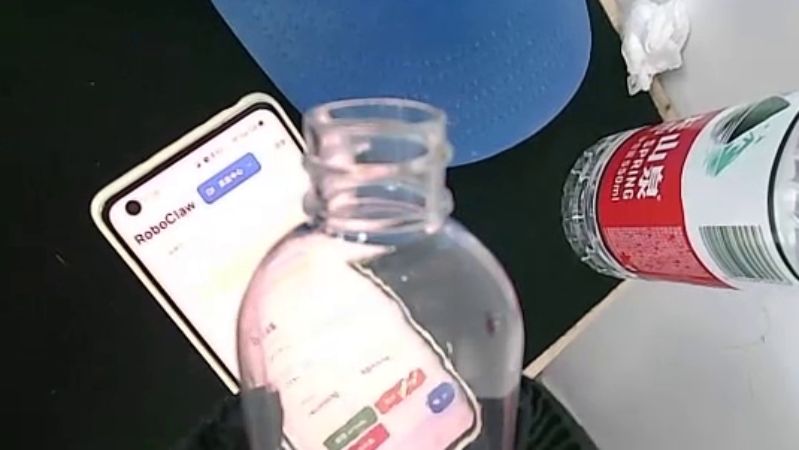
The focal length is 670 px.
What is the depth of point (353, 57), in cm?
24.3
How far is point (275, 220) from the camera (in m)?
0.249
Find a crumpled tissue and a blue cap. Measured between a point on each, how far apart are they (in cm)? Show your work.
Crumpled tissue: at (656, 36), depth ≈ 28.3 cm
Blue cap: at (400, 36), depth ≈ 24.3 cm
Difference across the image ≈ 10.6 cm
Depth difference = 28.3 - 24.3 = 4.0 cm
Straight-line distance = √(difference across the image² + depth difference²) = √(10.6² + 4.0²) = 11.3 cm
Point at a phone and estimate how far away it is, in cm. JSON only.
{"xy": [206, 214], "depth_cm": 24.1}
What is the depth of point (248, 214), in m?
0.246
